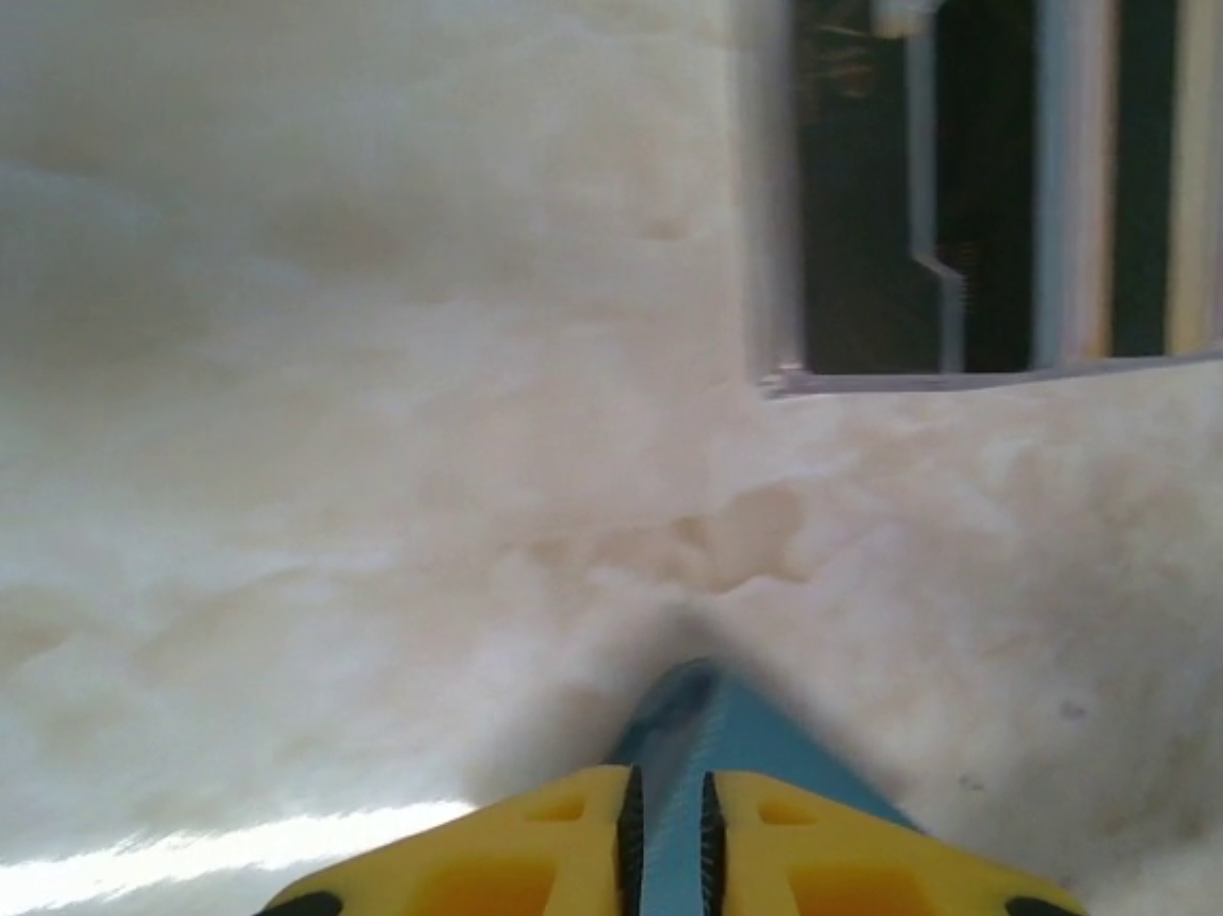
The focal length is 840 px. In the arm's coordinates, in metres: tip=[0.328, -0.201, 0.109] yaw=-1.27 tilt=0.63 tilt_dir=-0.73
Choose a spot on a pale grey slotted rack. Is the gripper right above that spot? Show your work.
Pale grey slotted rack: at (778, 199)
Going straight down, the gripper lands at: (428, 610)
Offset right in the picture ≈ 0.084 m
Offset up in the picture ≈ 0.090 m
Picture right, in the arm's axes = (cos(yaw), sin(yaw)) = (cos(-1.27), sin(-1.27)) = (0.296, -0.955)
Picture up, in the arm's axes = (-sin(yaw), cos(yaw)) = (0.955, 0.296)
Move = offset right · picture right + offset up · picture up = 0.084 · (0.296, -0.955) + 0.090 · (0.955, 0.296) = (0.111, -0.054) m
New position = tip + move = (0.328, -0.201) + (0.111, -0.054) = (0.439, -0.255) m
Length of the move = √(0.111² + (-0.054)²) = 0.123 m
Lined up (within 0.02 m)? 0.123 ≥ 0.02, so no
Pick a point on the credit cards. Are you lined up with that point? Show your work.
Credit cards: at (1098, 177)
Going straight down, the gripper lands at: (428, 610)
Offset right in the picture ≈ 0.123 m
Offset up in the picture ≈ 0.090 m
Picture right, in the arm's axes = (cos(yaw), sin(yaw)) = (cos(-1.27), sin(-1.27)) = (0.296, -0.955)
Picture up, in the arm's axes = (-sin(yaw), cos(yaw)) = (0.955, 0.296)
Move = offset right · picture right + offset up · picture up = 0.123 · (0.296, -0.955) + 0.090 · (0.955, 0.296) = (0.122, -0.091) m
New position = tip + move = (0.328, -0.201) + (0.122, -0.091) = (0.450, -0.292) m
Length of the move = √(0.122² + (-0.091)²) = 0.152 m
Lined up (within 0.02 m)? 0.152 ≥ 0.02, so no
